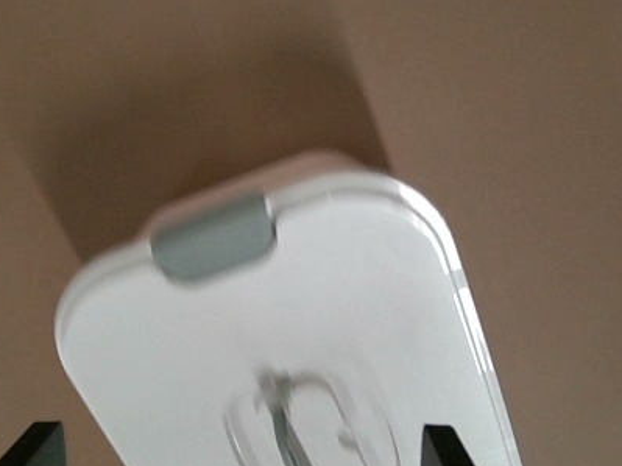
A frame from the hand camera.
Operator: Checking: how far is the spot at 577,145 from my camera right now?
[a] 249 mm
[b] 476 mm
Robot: [b]
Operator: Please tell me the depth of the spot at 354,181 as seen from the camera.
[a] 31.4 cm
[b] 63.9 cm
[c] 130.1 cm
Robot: [a]
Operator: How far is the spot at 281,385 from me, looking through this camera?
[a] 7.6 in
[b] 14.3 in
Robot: [b]
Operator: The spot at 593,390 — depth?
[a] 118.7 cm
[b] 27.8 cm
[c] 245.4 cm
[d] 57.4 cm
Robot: [d]
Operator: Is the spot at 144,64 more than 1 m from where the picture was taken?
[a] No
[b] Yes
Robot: [a]
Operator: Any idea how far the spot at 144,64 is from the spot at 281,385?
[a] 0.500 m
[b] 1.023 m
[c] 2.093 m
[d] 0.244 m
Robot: [d]
